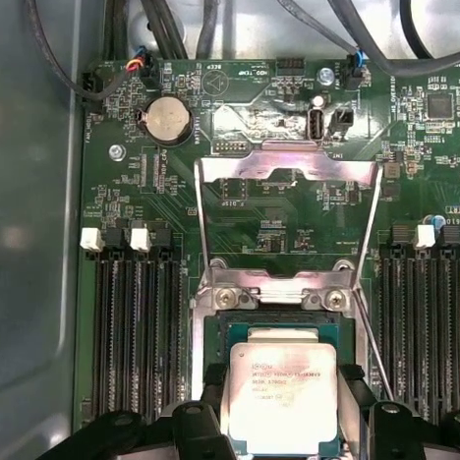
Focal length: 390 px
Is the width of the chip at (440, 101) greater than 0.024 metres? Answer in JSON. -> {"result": false}
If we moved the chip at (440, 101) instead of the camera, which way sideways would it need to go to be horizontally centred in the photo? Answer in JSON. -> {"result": "left"}
